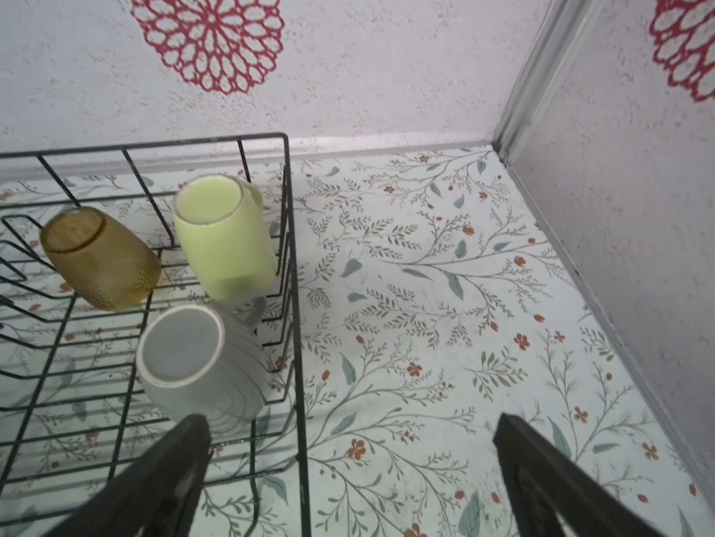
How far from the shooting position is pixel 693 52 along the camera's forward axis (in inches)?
11.45

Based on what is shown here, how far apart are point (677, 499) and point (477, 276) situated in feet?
0.815

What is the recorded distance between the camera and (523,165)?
536 mm

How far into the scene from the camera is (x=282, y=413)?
0.951 feet

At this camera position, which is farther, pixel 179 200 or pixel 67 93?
pixel 67 93

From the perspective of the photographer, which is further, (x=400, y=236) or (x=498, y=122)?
(x=498, y=122)

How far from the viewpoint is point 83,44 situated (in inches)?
13.83

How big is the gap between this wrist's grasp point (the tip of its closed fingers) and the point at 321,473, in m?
0.212

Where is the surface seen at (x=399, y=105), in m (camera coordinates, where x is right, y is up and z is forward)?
(0.068, 0.248, 0.482)

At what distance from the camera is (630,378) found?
0.323 metres

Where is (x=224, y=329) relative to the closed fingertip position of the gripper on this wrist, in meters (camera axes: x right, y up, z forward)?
(-0.086, 0.011, 0.102)

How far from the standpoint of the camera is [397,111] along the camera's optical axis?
491 mm

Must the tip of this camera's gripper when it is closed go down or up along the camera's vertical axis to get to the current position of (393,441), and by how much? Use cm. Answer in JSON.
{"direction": "down", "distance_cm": 10.2}

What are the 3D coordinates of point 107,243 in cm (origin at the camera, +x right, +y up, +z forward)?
(-22.4, 2.1, 26.6)

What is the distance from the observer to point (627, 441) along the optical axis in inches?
11.48

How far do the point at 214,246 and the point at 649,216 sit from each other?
0.471 m

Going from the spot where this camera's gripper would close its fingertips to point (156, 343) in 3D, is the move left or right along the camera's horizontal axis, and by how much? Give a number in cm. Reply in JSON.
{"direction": "left", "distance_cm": 12.7}

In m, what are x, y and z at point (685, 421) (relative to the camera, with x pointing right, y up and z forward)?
(0.364, -0.158, 0.338)

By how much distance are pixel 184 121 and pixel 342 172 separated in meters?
0.247

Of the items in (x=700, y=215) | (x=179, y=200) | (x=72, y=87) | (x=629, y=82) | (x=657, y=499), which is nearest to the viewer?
(x=179, y=200)

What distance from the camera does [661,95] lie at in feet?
1.055

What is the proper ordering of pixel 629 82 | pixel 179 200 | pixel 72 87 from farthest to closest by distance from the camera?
pixel 72 87 > pixel 629 82 > pixel 179 200

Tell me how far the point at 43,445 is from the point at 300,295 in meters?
0.256

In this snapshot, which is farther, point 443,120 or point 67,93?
point 443,120

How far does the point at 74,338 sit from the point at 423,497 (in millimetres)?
377

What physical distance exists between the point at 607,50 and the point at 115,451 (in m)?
0.667

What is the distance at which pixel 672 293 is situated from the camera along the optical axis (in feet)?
1.102
